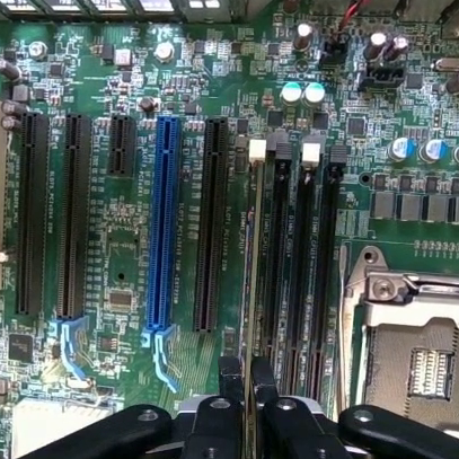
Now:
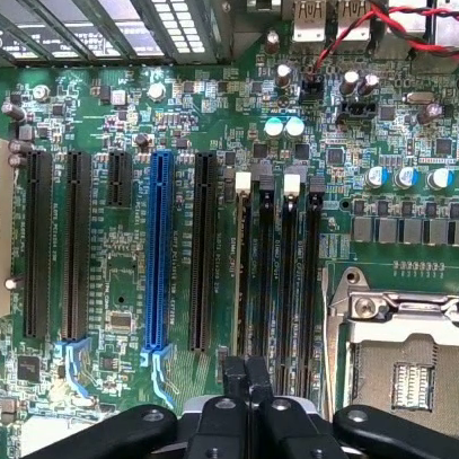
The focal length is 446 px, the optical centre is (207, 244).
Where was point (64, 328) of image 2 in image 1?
[60, 305]
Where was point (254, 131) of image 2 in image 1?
[269, 97]
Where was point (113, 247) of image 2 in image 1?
[113, 219]
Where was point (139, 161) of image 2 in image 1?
[143, 127]
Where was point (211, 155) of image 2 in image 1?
[223, 121]
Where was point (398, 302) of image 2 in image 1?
[419, 284]
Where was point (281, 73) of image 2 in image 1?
[302, 33]
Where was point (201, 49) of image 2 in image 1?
[215, 3]
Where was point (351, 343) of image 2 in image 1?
[367, 326]
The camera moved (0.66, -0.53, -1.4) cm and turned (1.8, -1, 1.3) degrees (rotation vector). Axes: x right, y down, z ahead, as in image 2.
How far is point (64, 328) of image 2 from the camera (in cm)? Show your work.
Same point in image 1: (60, 305)
Lens distortion: small
Corrected for the turn = (60, 305) rotated by (-1.8, 1, -1.3) degrees = (69, 322)
Shift in y = 322 - 328 = -6 px, too small to triangulate
Depth ≈ 20.5 cm
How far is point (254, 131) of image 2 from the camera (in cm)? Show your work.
Same point in image 1: (269, 97)
Lens distortion: small
Corrected for the turn = (269, 97) rotated by (-1.8, 1, -1.3) degrees = (273, 111)
Shift in y = 111 - 131 = -20 px
Pixels from centre = 111 - 244 = -133 px
Depth = (focal length * move down - pixels from centre * move ahead) / shift = (446 * (-0.53) - (-133) * (-1.4)) / (-20) = (-236.38 - 186.2) / (-20) = -422.58 / (-20) = 21.1 cm
